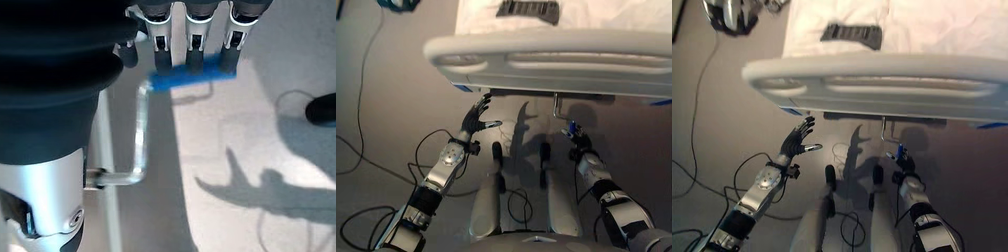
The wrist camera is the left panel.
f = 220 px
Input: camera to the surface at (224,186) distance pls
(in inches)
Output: 22.0
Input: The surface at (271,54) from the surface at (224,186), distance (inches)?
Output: 13.2
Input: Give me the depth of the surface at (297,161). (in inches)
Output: 19.7
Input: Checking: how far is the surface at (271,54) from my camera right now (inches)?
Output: 19.9
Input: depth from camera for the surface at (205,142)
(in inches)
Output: 22.4
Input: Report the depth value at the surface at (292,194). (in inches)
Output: 19.9
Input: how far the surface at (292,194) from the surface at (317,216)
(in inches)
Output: 2.5
